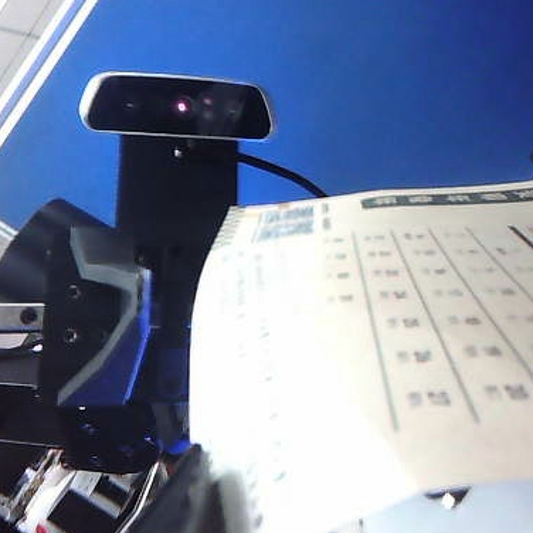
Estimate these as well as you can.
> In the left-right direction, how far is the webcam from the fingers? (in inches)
2.5 inches left
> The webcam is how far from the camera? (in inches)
9.9 inches
